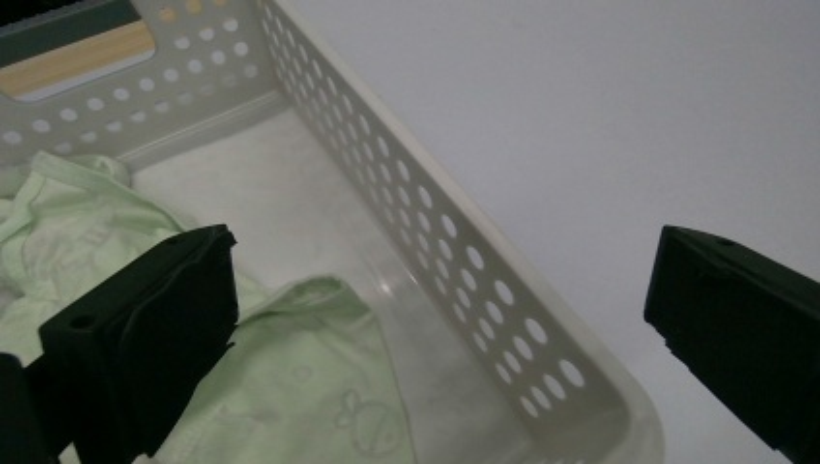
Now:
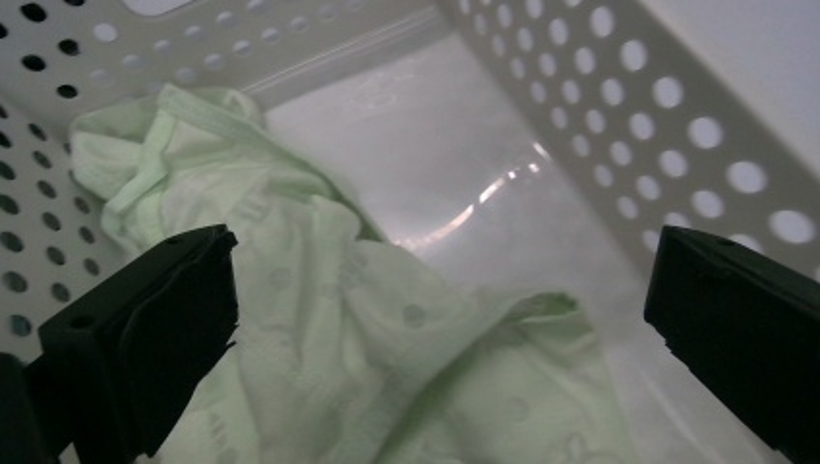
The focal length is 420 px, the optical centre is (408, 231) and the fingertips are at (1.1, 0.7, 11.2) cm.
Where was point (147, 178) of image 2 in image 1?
[14, 224]
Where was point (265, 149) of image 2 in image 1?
[123, 198]
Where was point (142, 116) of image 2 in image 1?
[19, 180]
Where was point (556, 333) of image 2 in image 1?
[342, 316]
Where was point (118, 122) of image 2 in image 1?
out of view
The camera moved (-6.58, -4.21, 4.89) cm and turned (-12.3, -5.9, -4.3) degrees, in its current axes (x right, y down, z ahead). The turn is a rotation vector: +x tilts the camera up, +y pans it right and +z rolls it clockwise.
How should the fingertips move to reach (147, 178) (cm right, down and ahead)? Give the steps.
Match in image 1: (14, 224)
Lens distortion: small
Corrected for the turn = (14, 224) rotated by (12.3, 5.9, 4.3) degrees = (82, 110)
Disparity in y = 110 - 178 = -68 px
Pixels from centre = 110 - 231 = -121 px
Depth = (focal length * move down - pixels from centre * move ahead) / disparity = (420 * (-4.21) - (-121) * 4.89) / (-68) = (-1768.2 - (-591.69)) / (-68) = -1176.51 / (-68) = 17.3 cm
Right of the camera = (x - centre x) * depth / focal length = (147 - 408) * 17.3 / 420 = -10.8 cm
Down from the camera = (y - centre y) * depth / focal length = (178 - 231) * 17.3 / 420 = -2.2 cm
Offset = (right, down, depth) - fingertips = (-10.8, -2.2, 17.3) - (1.1, 0.7, 11.2) = (-11.9, -2.9, 6.1) cm
Between the fingers? no
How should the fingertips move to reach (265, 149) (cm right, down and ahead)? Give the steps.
Match in image 1: (123, 198)
Lens distortion: small
Corrected for the turn = (123, 198) rotated by (12.3, 5.9, 4.3) degrees = (178, 90)
Disparity in x = 178 - 265 = -87 px
Pixels from centre = 178 - 408 = -230 px
Depth = (focal length * move right - pixels from centre * move ahead) / disparity = (420 * (-6.58) - (-230) * 4.89) / (-87) = (-2763.6 - (-1124.7)) / (-87) = -1638.9 / (-87) = 18.8 cm
Right of the camera = (x - centre x) * depth / focal length = (265 - 408) * 18.8 / 420 = -6.4 cm
Down from the camera = (y - centre y) * depth / focal length = (149 - 231) * 18.8 / 420 = -3.7 cm
Offset = (right, down, depth) - fingertips = (-6.4, -3.7, 18.8) - (1.1, 0.7, 11.2) = (-7.5, -4.4, 7.6) cm
Between the fingers? no
